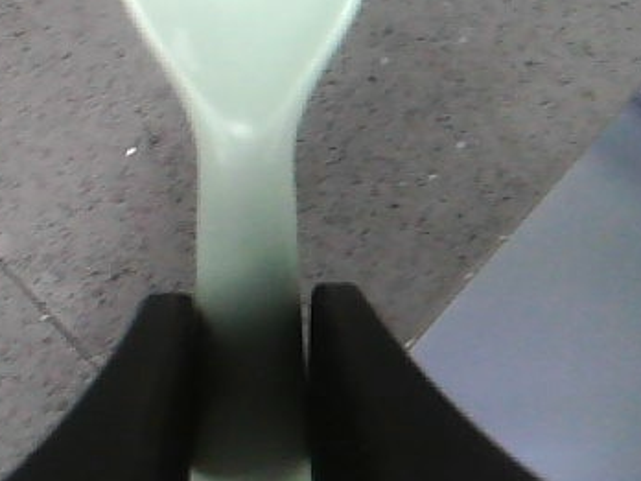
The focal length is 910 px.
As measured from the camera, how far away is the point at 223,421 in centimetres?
11.5

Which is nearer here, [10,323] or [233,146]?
[233,146]

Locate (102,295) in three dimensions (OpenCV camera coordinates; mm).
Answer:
(-91, 23, 379)

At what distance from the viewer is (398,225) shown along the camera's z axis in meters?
0.396

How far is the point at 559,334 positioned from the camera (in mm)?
1218

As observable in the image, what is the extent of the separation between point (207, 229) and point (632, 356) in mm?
1180

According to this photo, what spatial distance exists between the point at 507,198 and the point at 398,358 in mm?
313

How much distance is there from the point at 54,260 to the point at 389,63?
17.3 centimetres

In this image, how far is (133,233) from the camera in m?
0.386

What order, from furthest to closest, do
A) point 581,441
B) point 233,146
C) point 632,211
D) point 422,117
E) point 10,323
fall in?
point 632,211 > point 581,441 > point 422,117 > point 10,323 > point 233,146

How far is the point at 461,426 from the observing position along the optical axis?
88 millimetres

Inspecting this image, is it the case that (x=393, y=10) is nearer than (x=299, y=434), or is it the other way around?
(x=299, y=434)

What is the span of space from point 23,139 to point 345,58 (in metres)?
0.150

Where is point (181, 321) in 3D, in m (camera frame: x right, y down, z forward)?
(-0.016, 0.009, 0.105)

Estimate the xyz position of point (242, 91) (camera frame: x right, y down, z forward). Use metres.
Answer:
(-0.010, -0.018, 0.111)

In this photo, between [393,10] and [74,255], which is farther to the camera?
[393,10]

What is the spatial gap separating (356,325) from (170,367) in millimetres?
22

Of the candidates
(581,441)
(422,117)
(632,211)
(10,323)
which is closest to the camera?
(10,323)

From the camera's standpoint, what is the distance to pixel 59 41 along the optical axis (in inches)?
15.78

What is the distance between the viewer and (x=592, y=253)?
1247mm

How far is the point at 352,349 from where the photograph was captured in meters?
0.101

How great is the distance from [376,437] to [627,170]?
127.0 cm

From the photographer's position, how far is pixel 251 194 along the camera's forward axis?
114mm
